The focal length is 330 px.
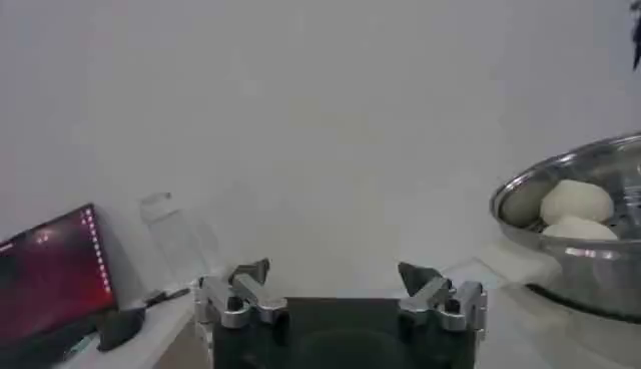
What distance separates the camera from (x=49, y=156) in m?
0.77

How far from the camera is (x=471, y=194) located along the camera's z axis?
700 millimetres

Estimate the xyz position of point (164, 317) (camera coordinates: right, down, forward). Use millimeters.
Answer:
(-274, 237, 587)

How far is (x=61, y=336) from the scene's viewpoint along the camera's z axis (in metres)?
0.69

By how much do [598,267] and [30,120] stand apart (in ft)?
3.42

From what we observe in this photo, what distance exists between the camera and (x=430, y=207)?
71.2cm

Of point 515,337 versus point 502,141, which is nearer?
point 515,337

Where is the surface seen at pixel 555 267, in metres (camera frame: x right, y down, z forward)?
(0.218, 0.076, 0.302)

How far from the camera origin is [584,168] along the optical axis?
457 millimetres

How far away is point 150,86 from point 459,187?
2.298 feet

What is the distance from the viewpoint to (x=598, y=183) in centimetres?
45.5

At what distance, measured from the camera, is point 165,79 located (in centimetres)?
71.2

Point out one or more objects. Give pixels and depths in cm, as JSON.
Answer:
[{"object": "laptop screen", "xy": [50, 265], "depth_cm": 77.9}, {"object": "steamer", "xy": [581, 251], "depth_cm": 27.6}]

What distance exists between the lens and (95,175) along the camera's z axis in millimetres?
768

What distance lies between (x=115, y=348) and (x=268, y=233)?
1.136 ft

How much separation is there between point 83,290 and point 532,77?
3.514 ft

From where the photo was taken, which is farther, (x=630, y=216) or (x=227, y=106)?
(x=227, y=106)

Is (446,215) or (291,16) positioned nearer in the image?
(291,16)
